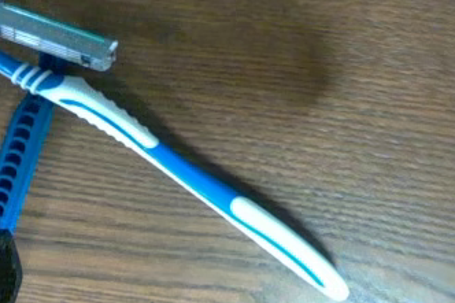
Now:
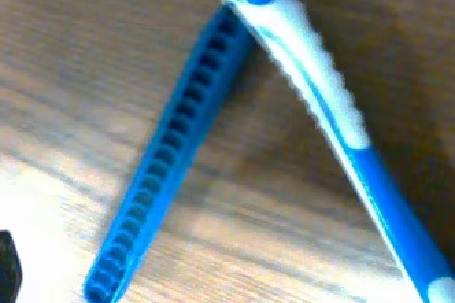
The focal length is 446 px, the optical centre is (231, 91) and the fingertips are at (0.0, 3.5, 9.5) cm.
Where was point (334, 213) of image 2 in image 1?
[128, 226]
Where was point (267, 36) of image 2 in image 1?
[66, 103]
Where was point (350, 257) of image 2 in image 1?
[143, 255]
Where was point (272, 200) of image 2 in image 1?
[83, 226]
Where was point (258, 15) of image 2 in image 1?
[55, 93]
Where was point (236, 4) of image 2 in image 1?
[37, 92]
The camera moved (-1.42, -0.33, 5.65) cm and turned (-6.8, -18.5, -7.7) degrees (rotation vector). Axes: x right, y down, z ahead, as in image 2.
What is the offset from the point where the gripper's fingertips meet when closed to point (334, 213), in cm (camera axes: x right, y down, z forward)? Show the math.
Same point in image 1: (128, 226)
Lens distortion: small
With the camera's turn undone = (128, 226) rotated by (6.8, 18.5, 7.7) degrees = (262, 162)
Shift in x = 262 − 334 = -72 px
Pixels from centre = 262 − 231 = 31 px
Depth = (focal length × move right − pixels from centre × move ahead) / shift = (446 × (-1.42) − 31 × 5.65) / (-72) = (-633.32 − 175.15) / (-72) = -808.47 / (-72) = 11.2 cm
Right of the camera = (x − centre x) × depth / focal length = (334 − 231) × 11.2 / 446 = 2.6 cm
Down from the camera = (y − centre y) × depth / focal length = (213 − 91) × 11.2 / 446 = 3.1 cm
From the fingertips = (right, down, depth) − fingertips = (2.6, 3.1, 11.2) − (0.0, 3.5, 9.5) = (2.6, -0.4, 1.7) cm
If I closed now, would that point be between the fingertips? no
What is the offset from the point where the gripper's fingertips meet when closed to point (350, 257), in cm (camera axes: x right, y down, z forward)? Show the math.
Same point in image 1: (143, 255)
Lens distortion: small
With the camera's turn undone = (143, 255) rotated by (6.8, 18.5, 7.7) degrees = (272, 192)
Shift in x = 272 − 350 = -78 px
Pixels from centre = 272 − 231 = 41 px
Depth = (focal length × move right − pixels from centre × move ahead) / shift = (446 × (-1.42) − 41 × 5.65) / (-78) = (-633.32 − 231.65) / (-78) = -864.97 / (-78) = 11.1 cm
Right of the camera = (x − centre x) × depth / focal length = (350 − 231) × 11.1 / 446 = 3.0 cm
Down from the camera = (y − centre y) × depth / focal length = (257 − 91) × 11.1 / 446 = 4.1 cm
From the fingertips = (right, down, depth) − fingertips = (3.0, 4.1, 11.1) − (0.0, 3.5, 9.5) = (3.0, 0.6, 1.6) cm
If I closed now, would that point be between the fingertips? maybe
